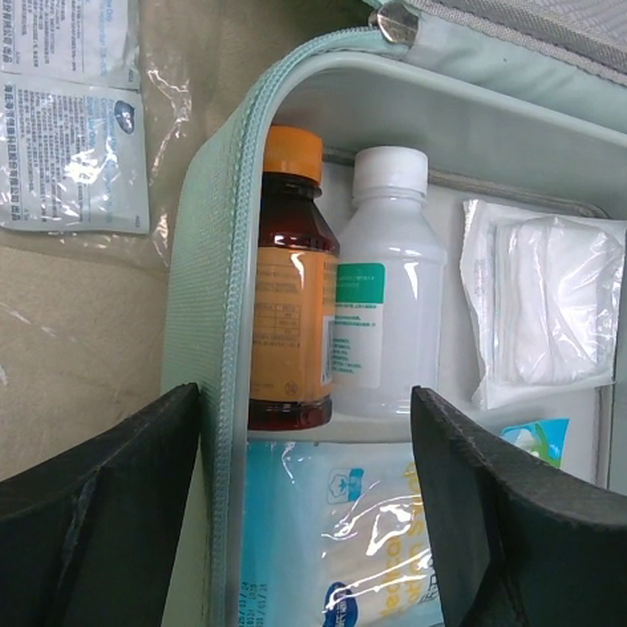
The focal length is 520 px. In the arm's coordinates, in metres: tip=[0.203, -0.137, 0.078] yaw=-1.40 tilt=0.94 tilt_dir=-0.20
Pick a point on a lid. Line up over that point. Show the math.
Lid: at (292, 149)
Going straight down, the gripper lands at: (284, 391)
Error right in the image ~ 0.005 m
Error up in the image ~ 0.078 m
Image right, in the arm's axes = (cos(yaw), sin(yaw)) = (cos(-1.40), sin(-1.40)) = (0.170, -0.985)
Image up, in the arm's axes = (-sin(yaw), cos(yaw)) = (0.985, 0.170)
Move = error right * image right + error up * image up = 0.005 * (0.170, -0.985) + 0.078 * (0.985, 0.170) = (0.078, 0.008) m
Target = tip + move = (0.203, -0.137) + (0.078, 0.008) = (0.281, -0.129) m
Distance to move = sqrt(0.078**2 + 0.008**2) = 0.078 m
Lined up before moving (within 0.02 m)? 0.078 >= 0.02, so no
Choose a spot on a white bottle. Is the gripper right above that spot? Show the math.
White bottle: at (393, 258)
Going straight down, the gripper lands at: (284, 391)
Error right in the image ~ 0.042 m
Error up in the image ~ 0.043 m
Image right, in the arm's axes = (cos(yaw), sin(yaw)) = (cos(-1.40), sin(-1.40)) = (0.170, -0.985)
Image up, in the arm's axes = (-sin(yaw), cos(yaw)) = (0.985, 0.170)
Move = error right * image right + error up * image up = 0.042 * (0.170, -0.985) + 0.043 * (0.985, 0.170) = (0.049, -0.034) m
Target = tip + move = (0.203, -0.137) + (0.049, -0.034) = (0.252, -0.171) m
Distance to move = sqrt(0.049**2 + (-0.034)**2) = 0.060 m
Lined up (within 0.02 m)? 0.060 >= 0.02, so no
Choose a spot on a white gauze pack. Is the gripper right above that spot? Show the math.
White gauze pack: at (541, 274)
Going straight down, the gripper lands at: (284, 391)
Error right in the image ~ 0.144 m
Error up in the image ~ 0.044 m
Image right, in the arm's axes = (cos(yaw), sin(yaw)) = (cos(-1.40), sin(-1.40)) = (0.170, -0.985)
Image up, in the arm's axes = (-sin(yaw), cos(yaw)) = (0.985, 0.170)
Move = error right * image right + error up * image up = 0.144 * (0.170, -0.985) + 0.044 * (0.985, 0.170) = (0.068, -0.134) m
Target = tip + move = (0.203, -0.137) + (0.068, -0.134) = (0.271, -0.271) m
Distance to move = sqrt(0.068**2 + (-0.134)**2) = 0.150 m
Lined up (within 0.02 m)? 0.150 >= 0.02, so no
